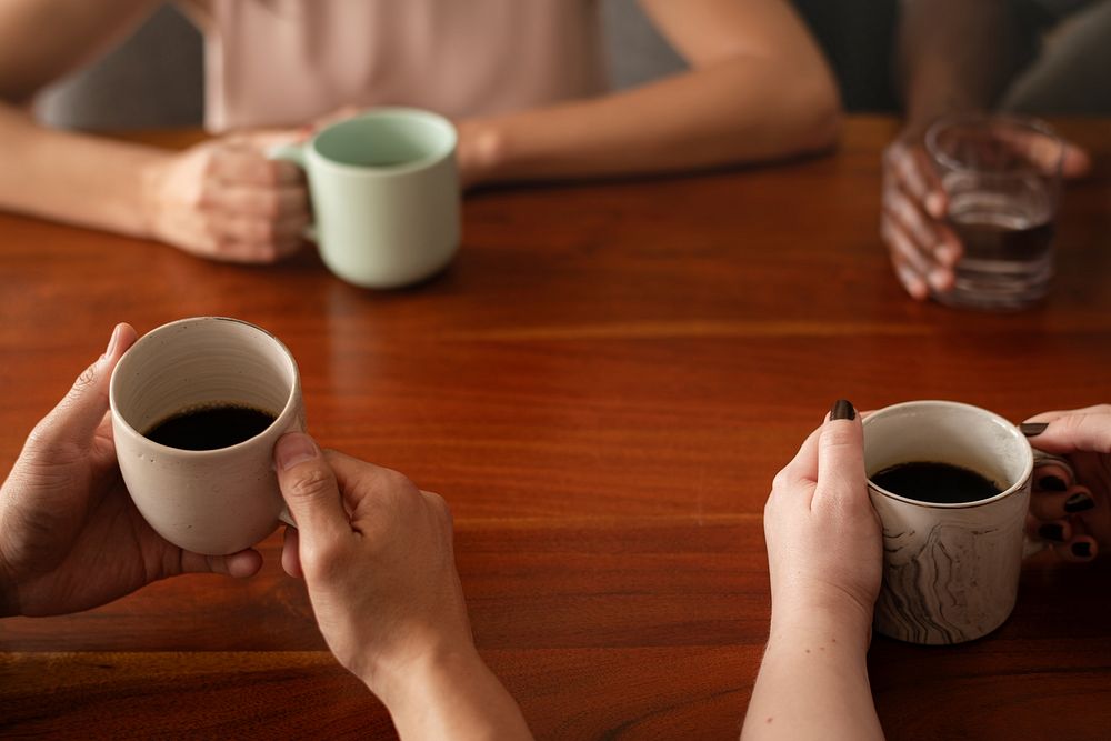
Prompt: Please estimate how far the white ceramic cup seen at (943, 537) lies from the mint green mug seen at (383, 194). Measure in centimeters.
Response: 40.7

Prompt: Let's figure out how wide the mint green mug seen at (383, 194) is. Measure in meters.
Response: 0.089

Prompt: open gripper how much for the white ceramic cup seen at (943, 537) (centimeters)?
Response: 6.9

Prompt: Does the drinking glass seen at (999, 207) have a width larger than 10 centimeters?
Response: No.

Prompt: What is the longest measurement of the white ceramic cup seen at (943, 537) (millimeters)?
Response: 117

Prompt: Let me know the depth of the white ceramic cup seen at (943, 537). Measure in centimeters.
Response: 87.7

